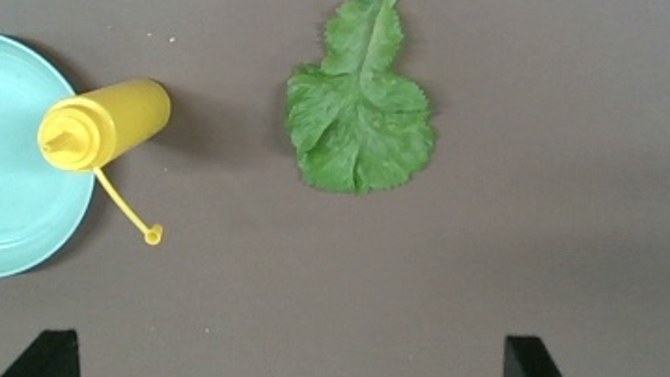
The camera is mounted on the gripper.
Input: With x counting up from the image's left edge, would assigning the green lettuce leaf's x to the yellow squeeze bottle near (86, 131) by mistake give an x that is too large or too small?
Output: too large
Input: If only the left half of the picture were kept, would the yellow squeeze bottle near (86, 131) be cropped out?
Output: no
